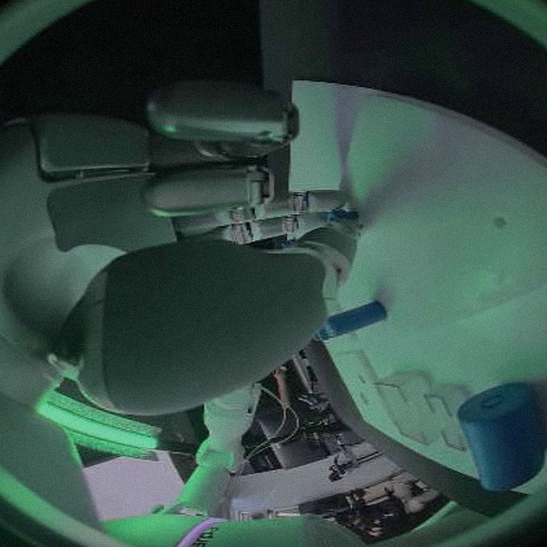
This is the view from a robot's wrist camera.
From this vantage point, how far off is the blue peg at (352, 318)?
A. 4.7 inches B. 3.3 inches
A.

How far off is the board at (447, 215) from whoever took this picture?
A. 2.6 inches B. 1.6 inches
A.

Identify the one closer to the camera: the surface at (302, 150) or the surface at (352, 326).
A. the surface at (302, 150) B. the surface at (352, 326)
B.

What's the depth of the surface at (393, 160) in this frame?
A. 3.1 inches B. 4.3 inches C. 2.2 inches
A.

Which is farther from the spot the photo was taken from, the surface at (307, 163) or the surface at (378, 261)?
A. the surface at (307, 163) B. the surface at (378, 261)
A.

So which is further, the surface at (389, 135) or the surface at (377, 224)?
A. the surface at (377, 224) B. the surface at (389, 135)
A.

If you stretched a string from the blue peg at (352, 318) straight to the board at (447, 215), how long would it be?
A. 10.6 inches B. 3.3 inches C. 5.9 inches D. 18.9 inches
B.

